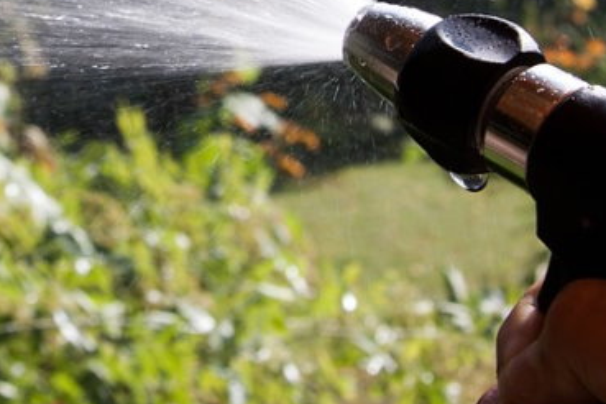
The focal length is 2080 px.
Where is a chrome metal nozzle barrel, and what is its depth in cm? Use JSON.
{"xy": [442, 76], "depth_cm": 56.1}
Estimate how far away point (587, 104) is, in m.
0.536
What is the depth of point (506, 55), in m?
0.556
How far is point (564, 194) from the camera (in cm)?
53.7
